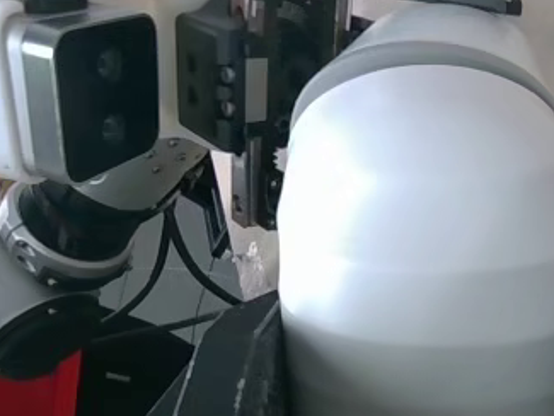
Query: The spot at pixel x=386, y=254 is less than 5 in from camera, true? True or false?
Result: True.
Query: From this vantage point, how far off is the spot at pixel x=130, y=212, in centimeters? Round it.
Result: Close to 32 cm.
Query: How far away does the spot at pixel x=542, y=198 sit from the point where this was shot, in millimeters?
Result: I'd estimate 75 mm.
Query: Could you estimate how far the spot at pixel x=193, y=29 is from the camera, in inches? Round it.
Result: 8 in from the camera.
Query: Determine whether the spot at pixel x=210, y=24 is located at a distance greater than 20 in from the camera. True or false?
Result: False.
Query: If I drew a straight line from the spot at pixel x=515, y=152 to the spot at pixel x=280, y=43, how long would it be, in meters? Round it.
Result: Roughly 0.13 m in a straight line.
